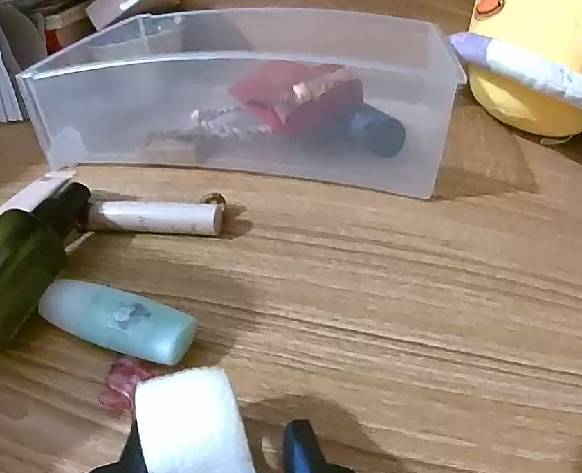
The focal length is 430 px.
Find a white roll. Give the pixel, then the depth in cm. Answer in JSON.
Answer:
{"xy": [195, 440], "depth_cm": 9.0}

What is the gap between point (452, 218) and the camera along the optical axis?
0.221 metres

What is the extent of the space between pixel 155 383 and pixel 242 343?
0.056 meters

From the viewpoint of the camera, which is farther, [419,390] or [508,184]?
[508,184]

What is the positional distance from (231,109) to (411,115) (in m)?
0.094

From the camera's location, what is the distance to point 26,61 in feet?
1.145

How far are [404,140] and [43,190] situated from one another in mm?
191

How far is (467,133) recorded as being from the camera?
311mm

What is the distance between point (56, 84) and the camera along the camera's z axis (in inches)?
8.95

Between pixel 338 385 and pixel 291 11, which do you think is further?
pixel 291 11

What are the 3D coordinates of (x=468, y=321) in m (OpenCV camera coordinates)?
(0.075, 0.032, 0.166)

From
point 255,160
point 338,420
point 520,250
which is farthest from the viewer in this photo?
point 255,160

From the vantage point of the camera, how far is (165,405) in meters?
0.095

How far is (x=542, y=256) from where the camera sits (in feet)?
0.658

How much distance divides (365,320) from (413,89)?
0.112 meters

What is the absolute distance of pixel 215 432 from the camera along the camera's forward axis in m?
0.092

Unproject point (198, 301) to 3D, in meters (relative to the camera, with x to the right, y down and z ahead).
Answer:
(-0.038, 0.027, 0.172)

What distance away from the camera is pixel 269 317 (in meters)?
0.166
